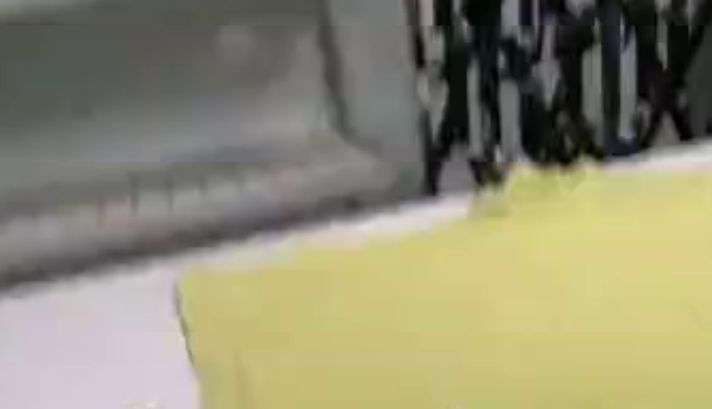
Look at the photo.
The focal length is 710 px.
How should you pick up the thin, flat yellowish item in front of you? Pinch it gently by an edge and lift
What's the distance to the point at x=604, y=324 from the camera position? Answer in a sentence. It's roughly 1.4 feet from the lens.
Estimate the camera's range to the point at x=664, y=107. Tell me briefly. About 5.1 feet from the camera.
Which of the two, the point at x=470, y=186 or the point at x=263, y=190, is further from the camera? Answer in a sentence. That would be the point at x=470, y=186.
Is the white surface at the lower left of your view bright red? No, it's a pale white
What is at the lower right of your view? A flat yellow-green sheet, maybe cloth or paper
